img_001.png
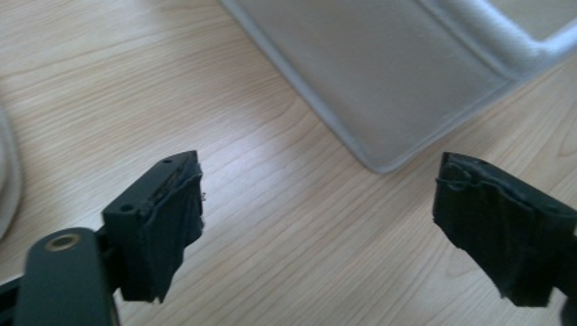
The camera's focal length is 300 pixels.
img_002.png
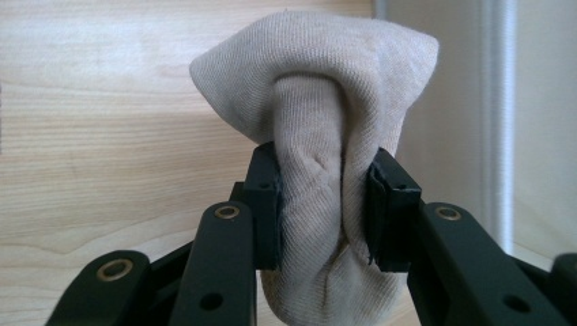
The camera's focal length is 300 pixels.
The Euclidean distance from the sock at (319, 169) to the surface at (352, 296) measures 0.044 m.
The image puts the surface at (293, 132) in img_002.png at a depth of 0.089 m.
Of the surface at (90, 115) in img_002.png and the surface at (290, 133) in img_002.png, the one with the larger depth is the surface at (90, 115) in img_002.png.
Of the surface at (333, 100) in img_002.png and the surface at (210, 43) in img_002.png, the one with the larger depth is the surface at (210, 43) in img_002.png.
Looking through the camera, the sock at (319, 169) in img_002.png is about 0.090 m away.
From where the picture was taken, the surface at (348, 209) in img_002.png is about 0.093 m away.
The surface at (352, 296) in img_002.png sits 0.096 m from the camera.
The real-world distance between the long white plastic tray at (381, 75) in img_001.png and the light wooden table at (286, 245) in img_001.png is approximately 0.090 m.
